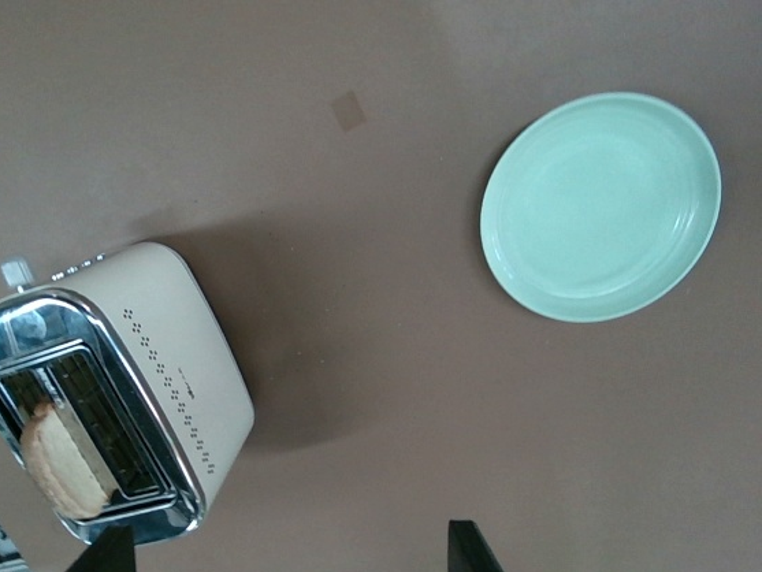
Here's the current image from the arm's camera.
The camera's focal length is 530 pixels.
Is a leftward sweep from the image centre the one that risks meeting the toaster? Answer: yes
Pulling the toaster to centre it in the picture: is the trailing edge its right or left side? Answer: left
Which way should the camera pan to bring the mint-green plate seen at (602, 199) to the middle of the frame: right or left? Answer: right
